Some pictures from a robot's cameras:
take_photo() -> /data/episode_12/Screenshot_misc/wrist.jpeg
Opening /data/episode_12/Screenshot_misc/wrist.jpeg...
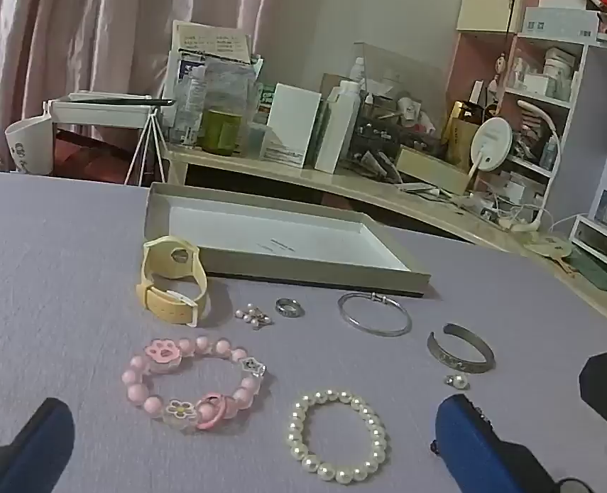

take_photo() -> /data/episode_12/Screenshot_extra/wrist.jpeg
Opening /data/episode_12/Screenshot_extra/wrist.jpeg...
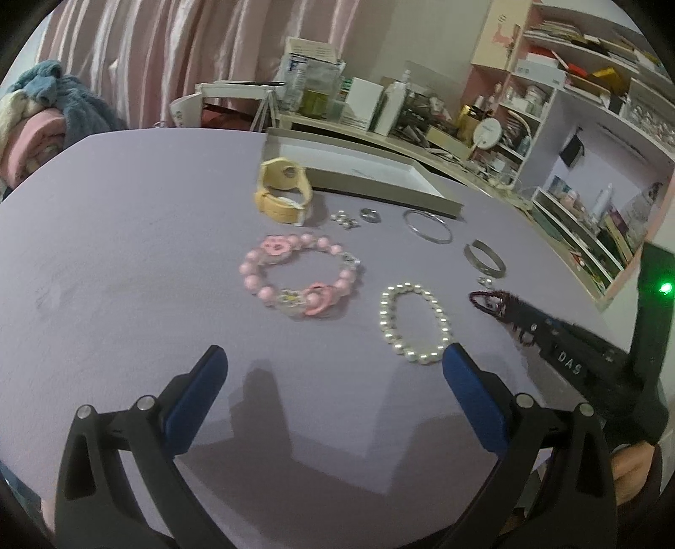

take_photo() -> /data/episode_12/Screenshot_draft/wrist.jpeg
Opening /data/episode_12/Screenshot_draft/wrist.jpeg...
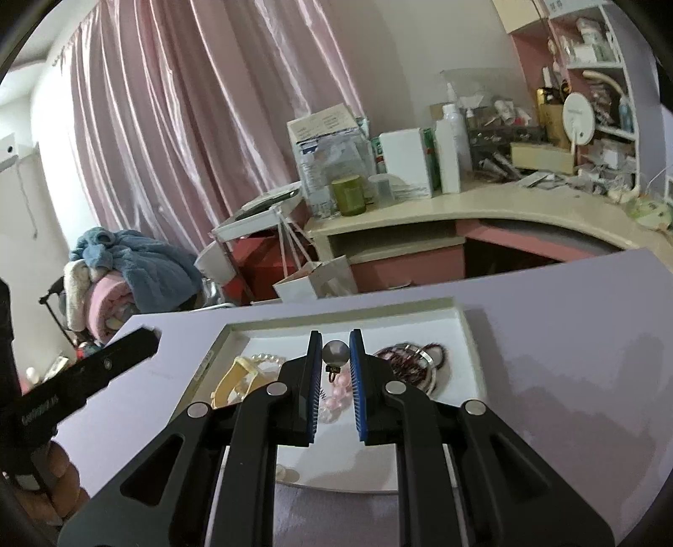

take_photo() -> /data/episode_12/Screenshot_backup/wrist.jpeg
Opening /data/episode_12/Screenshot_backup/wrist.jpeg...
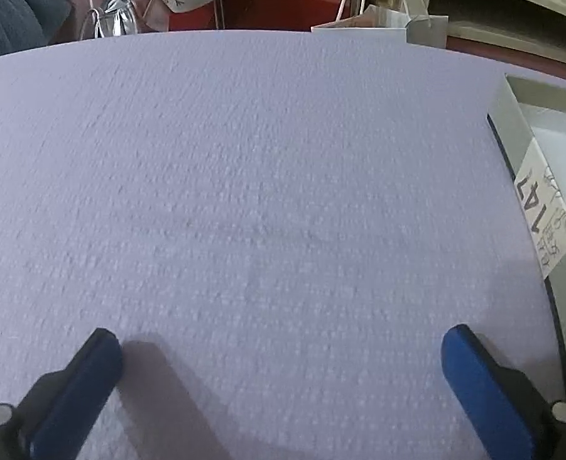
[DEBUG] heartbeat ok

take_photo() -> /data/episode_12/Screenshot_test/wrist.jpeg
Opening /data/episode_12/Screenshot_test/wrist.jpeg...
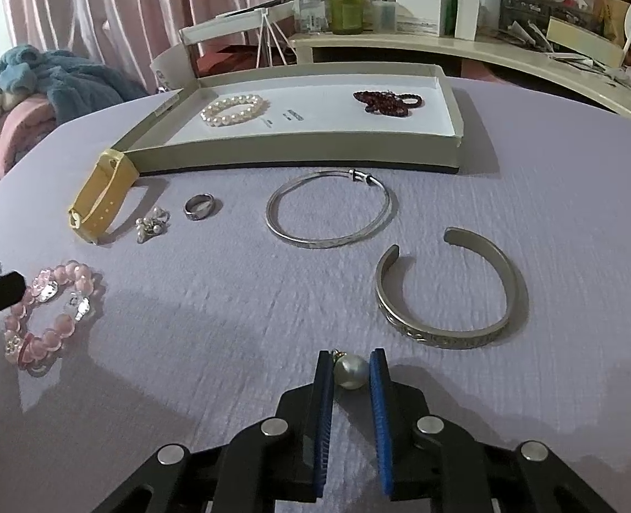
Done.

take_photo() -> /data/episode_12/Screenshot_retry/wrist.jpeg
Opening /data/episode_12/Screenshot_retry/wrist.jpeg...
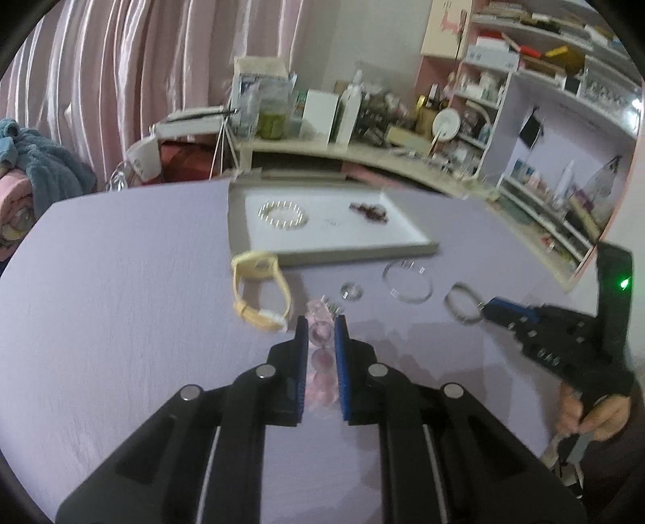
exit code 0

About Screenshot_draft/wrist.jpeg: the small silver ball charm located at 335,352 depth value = 12.0 centimeters.
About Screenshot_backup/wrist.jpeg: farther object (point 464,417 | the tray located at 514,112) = The tray located at 514,112.
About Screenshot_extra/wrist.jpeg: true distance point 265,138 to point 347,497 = 41.1 centimeters.
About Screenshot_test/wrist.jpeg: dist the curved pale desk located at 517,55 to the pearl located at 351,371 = 77.6 centimeters.
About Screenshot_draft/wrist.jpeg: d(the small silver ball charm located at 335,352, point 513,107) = 103.9 centimeters.
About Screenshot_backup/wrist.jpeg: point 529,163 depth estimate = 13.6 centimeters.
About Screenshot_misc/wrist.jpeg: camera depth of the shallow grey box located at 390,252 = 54.4 centimeters.
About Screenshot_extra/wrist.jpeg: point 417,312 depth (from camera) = 19.5 centimeters.
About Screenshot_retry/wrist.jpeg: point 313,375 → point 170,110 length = 114.1 centimeters.
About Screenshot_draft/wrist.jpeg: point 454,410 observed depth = 7.0 centimeters.
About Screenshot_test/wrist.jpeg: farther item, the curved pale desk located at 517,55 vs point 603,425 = The curved pale desk located at 517,55.
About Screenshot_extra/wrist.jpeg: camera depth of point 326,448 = 10.7 centimeters.
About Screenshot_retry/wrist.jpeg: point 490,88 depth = 69.6 centimeters.
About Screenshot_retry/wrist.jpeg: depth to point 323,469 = 13.5 centimeters.
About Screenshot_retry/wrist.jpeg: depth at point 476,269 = 37.0 centimeters.
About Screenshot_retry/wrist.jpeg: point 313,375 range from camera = 11.0 centimeters.
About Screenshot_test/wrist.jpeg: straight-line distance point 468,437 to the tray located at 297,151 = 20.4 centimeters.
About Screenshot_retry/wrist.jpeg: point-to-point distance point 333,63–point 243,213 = 101.5 centimeters.
